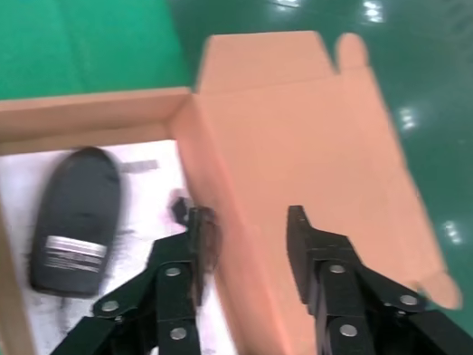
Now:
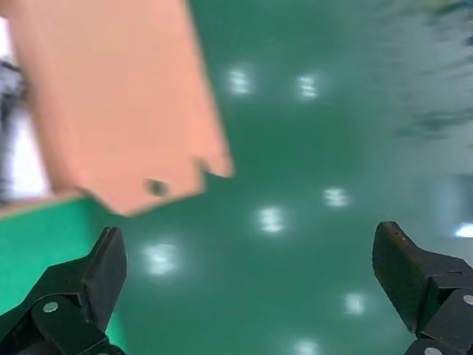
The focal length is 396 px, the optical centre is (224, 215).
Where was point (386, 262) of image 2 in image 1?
on the gripper
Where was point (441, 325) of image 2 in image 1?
on the gripper
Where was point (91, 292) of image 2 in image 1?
on the gripper
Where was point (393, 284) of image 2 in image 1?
on the gripper
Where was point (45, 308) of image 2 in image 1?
on the gripper
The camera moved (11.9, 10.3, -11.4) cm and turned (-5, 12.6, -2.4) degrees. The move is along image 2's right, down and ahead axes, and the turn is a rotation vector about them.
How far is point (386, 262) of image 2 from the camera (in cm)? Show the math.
Match in image 1: it moves with the camera, so can't triangulate
Depth by eye ≈ 13.6 cm
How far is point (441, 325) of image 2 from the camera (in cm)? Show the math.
Match in image 1: it moves with the camera, so can't triangulate
Depth by eye ≈ 8.8 cm
